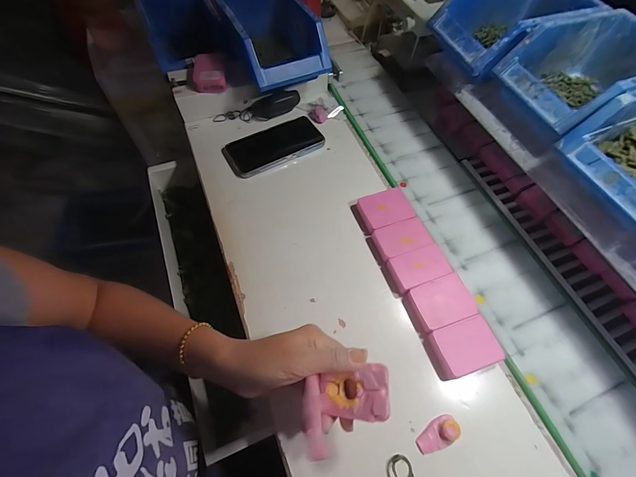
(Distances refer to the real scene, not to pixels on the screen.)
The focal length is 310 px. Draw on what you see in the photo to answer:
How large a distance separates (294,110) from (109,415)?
1.579 ft

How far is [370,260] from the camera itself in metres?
0.458

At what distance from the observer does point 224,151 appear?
0.482 m

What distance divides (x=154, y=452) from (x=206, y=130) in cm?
44.3

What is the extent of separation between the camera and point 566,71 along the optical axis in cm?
41.2

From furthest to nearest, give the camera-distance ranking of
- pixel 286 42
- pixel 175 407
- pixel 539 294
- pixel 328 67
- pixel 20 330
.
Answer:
pixel 286 42 > pixel 328 67 > pixel 539 294 > pixel 175 407 > pixel 20 330

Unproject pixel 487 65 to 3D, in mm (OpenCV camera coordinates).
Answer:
(212, -215, 379)

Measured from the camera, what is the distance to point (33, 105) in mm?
852

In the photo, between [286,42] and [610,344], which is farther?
[286,42]

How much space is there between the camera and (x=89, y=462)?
21.1cm

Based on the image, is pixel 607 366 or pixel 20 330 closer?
pixel 20 330

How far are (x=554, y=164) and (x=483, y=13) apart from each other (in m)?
0.257

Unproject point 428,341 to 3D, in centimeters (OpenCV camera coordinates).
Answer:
(12.9, 11.9, 34.7)

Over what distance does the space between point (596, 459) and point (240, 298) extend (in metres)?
0.408

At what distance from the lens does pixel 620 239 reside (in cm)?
30.2

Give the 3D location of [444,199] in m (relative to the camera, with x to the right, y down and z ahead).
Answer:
(0.186, -0.057, 0.446)

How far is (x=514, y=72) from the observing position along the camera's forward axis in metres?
0.363

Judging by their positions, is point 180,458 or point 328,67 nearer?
point 180,458

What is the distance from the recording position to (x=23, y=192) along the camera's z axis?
1.307m

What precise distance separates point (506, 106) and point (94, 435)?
529 mm

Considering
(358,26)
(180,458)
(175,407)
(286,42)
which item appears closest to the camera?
(180,458)

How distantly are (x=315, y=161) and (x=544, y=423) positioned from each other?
437mm

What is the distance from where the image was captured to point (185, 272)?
1.593ft
